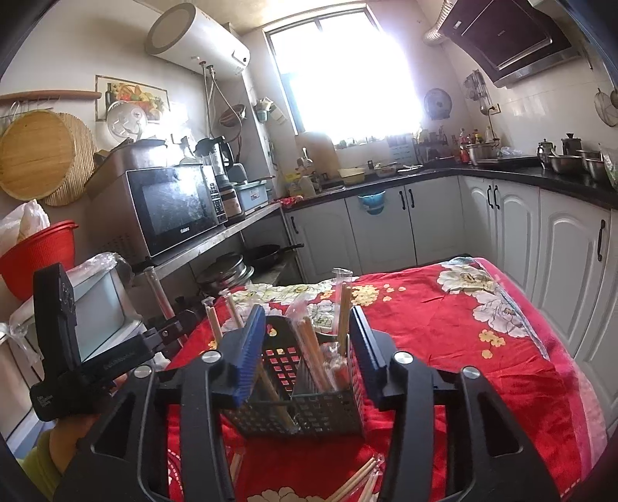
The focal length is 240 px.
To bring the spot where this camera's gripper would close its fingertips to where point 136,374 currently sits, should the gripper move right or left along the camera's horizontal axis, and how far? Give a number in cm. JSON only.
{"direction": "left", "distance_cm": 6.4}

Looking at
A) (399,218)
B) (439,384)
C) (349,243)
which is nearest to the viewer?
(439,384)

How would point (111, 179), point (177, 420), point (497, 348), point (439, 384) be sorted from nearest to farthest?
point (439, 384)
point (497, 348)
point (177, 420)
point (111, 179)

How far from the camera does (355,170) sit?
1.78m

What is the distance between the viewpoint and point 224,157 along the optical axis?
3.460 feet

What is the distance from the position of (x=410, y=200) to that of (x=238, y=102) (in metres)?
1.53

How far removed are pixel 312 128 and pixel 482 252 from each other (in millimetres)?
1744

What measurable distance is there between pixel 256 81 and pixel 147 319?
7.096 ft

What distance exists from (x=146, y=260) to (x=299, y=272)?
1217 millimetres

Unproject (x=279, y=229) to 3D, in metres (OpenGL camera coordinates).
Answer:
(-0.192, 0.169, -1.627)

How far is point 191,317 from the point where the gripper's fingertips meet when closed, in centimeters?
13.0

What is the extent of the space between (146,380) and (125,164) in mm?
709

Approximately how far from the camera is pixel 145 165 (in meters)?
0.56

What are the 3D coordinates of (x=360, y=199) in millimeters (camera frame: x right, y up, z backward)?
(340, 344, -1445)

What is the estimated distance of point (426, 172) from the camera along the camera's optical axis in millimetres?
1404

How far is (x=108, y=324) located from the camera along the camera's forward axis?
39.6cm

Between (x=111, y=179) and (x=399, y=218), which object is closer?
(x=111, y=179)

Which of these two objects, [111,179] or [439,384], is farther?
[111,179]

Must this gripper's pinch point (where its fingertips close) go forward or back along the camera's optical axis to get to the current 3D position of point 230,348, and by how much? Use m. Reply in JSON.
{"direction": "back", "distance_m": 0.043}

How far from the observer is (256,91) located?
1.79 meters

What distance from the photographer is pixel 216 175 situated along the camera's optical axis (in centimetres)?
99.5

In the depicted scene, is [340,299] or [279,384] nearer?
[340,299]

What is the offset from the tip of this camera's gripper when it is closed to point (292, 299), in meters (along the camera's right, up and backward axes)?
(-0.038, -0.078, -0.458)

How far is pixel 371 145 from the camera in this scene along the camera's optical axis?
1855 millimetres

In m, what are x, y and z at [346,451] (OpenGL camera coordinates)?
(0.047, -0.234, -0.205)

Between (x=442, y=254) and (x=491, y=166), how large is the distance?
0.75 m

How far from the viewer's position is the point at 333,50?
1661 millimetres
